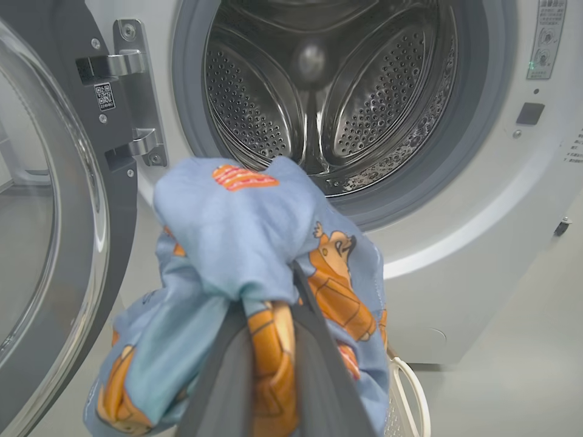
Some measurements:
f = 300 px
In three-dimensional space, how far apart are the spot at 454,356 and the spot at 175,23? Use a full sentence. The real-world distance between the spot at 454,356 and the spot at 175,23 is approximately 0.658 meters.
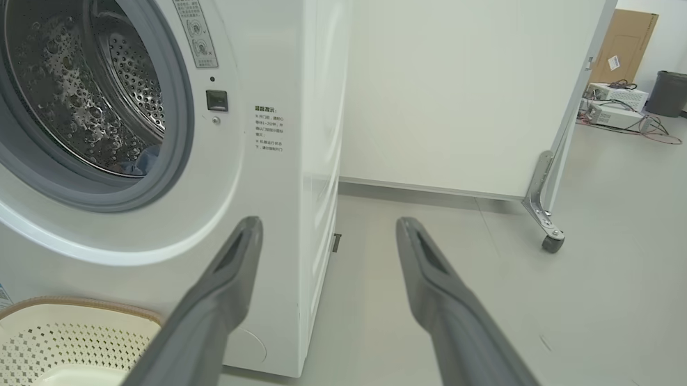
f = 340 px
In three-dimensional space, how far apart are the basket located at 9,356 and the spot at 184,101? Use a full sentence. The real-world distance between the basket located at 9,356 and the spot at 184,101 is approximately 0.493 meters.
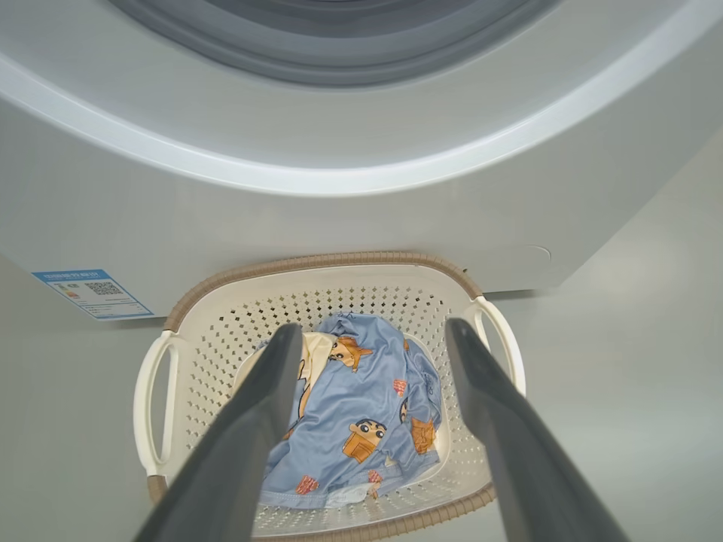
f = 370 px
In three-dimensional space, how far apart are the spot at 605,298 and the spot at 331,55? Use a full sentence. The real-world distance between the spot at 605,298 and the spot at 331,55 is approximately 0.525 meters.
